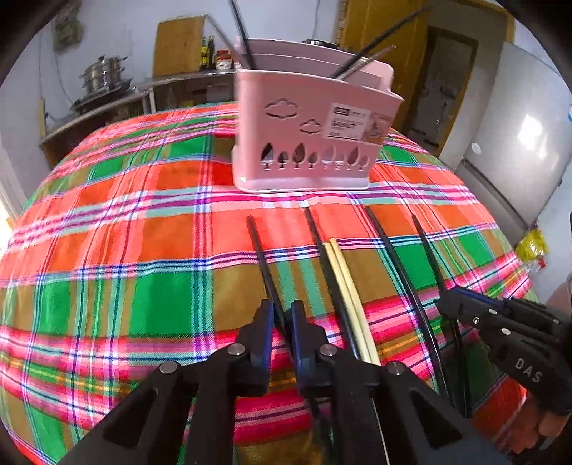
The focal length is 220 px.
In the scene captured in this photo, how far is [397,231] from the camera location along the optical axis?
184 mm

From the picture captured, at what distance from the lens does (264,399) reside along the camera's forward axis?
0.095 metres

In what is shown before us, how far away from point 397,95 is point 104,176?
33.2 cm

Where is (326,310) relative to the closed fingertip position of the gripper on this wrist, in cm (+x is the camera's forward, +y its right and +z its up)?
(0.1, 2.7, -0.3)

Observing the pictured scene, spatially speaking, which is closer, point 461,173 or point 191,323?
point 191,323

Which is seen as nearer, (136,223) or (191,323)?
(191,323)

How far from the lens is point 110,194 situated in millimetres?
171

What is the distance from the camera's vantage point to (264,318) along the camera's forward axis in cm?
10.3

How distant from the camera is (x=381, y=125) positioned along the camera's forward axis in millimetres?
166

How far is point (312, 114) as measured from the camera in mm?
149

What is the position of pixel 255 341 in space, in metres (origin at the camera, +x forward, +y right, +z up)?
(0.086, -0.012, -0.038)

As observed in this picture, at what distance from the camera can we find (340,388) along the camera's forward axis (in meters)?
0.058

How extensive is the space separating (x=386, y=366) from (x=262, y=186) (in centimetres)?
17.4

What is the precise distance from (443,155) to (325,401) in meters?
3.257

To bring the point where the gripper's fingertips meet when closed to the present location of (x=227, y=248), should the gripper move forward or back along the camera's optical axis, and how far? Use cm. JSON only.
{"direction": "forward", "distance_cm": 2.0}

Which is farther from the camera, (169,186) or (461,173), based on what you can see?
(461,173)

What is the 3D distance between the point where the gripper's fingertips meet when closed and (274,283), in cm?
1.7

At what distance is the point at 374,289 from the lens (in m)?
0.144

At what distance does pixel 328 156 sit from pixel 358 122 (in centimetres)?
4.4

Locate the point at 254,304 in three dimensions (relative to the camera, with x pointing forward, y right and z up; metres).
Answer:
(0.128, -0.018, -0.033)

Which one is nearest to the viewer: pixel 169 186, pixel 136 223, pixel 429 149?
pixel 136 223

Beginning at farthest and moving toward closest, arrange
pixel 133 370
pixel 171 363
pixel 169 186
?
pixel 169 186
pixel 133 370
pixel 171 363

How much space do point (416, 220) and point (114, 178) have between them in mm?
337

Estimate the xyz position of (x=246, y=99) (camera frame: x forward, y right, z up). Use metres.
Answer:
(0.132, -0.027, 0.110)

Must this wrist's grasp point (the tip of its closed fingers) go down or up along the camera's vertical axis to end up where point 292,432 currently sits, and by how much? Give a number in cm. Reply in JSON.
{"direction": "down", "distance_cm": 5.8}

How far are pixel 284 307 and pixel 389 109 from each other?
18.8 centimetres

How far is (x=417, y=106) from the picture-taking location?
2.363m
